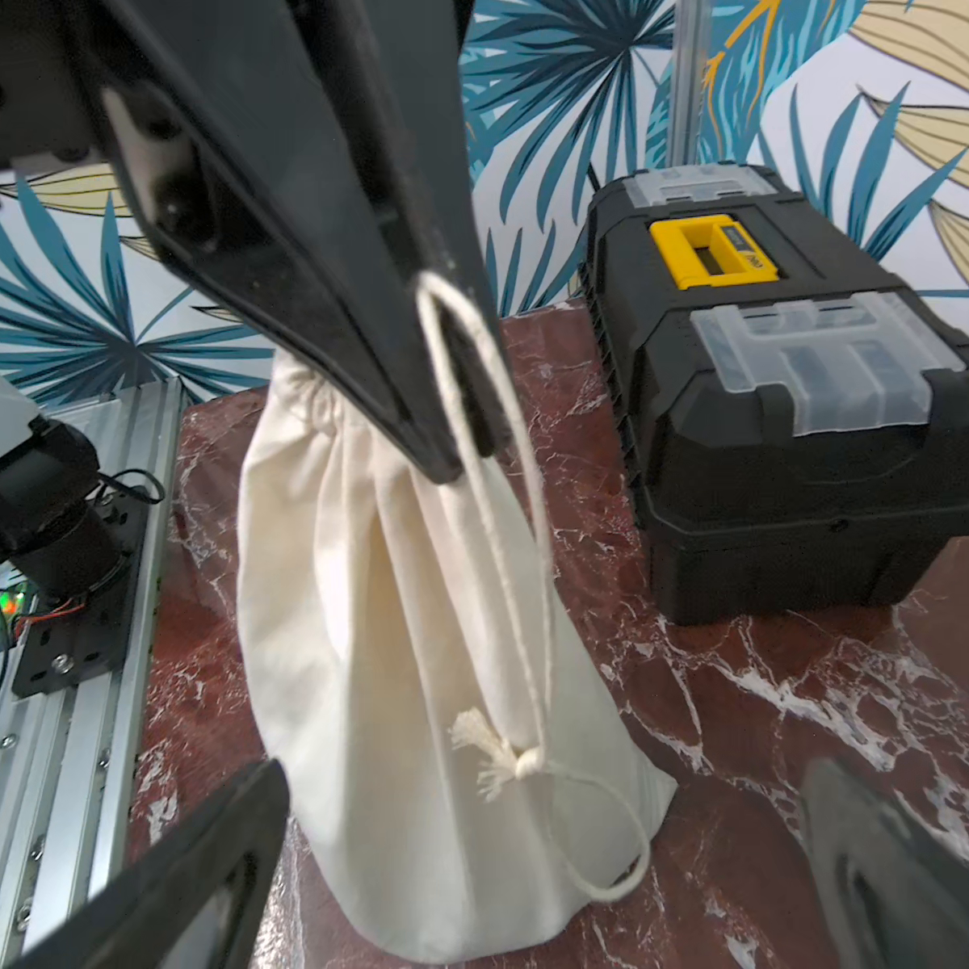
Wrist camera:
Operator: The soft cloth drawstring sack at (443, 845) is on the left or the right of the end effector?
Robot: left
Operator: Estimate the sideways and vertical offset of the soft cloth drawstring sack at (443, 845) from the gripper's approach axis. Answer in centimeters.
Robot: left 3.2 cm / down 8.9 cm
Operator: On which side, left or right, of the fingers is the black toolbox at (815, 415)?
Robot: right
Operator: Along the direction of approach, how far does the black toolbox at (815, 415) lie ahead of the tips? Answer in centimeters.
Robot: 20.6 cm
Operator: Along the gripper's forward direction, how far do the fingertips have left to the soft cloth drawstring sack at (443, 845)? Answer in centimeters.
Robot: 4.4 cm
